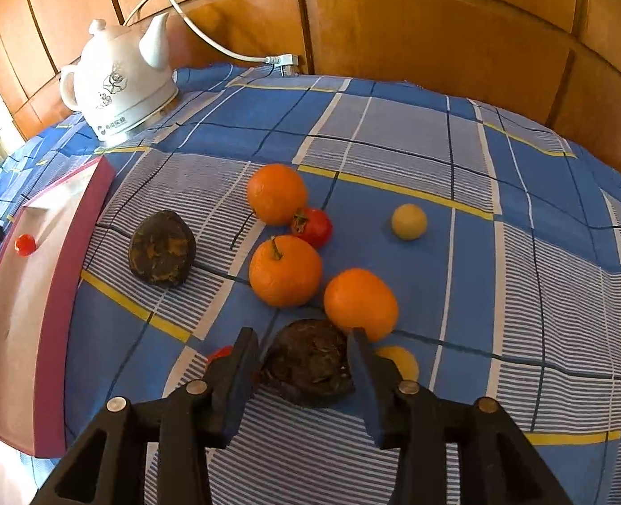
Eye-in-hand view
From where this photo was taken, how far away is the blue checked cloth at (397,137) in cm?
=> The range from the camera to the blue checked cloth at (397,137) is 23.8 cm.
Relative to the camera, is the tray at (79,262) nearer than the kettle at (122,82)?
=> yep
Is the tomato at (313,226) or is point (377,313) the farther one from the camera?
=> Of the pair the tomato at (313,226) and point (377,313), the one farther out is the tomato at (313,226).
